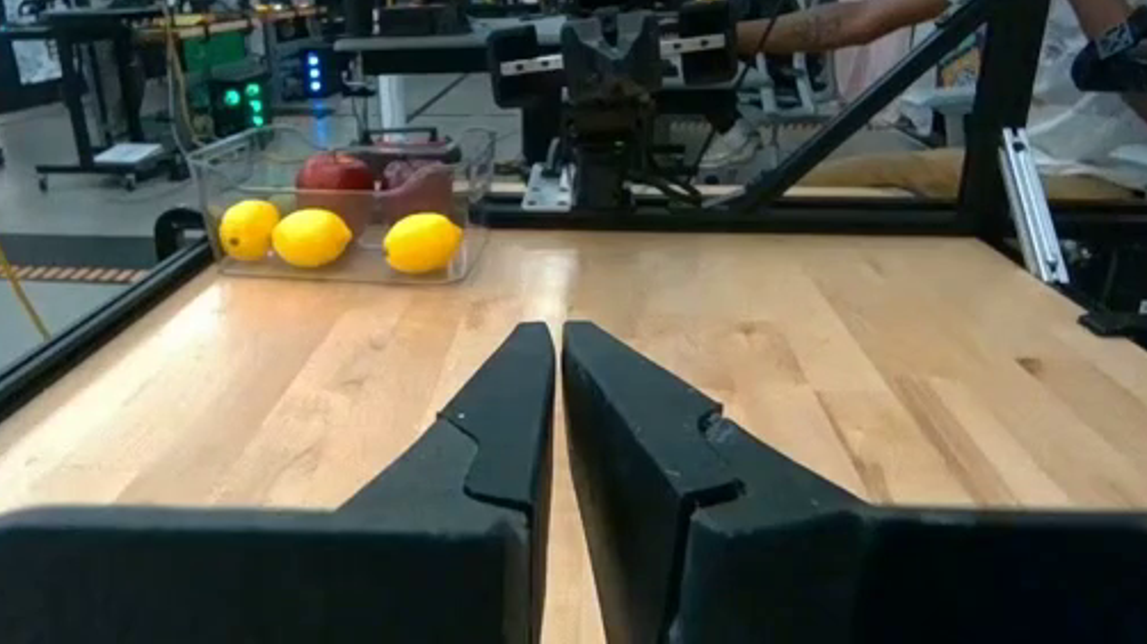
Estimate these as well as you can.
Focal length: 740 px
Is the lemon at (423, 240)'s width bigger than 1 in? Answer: Yes.
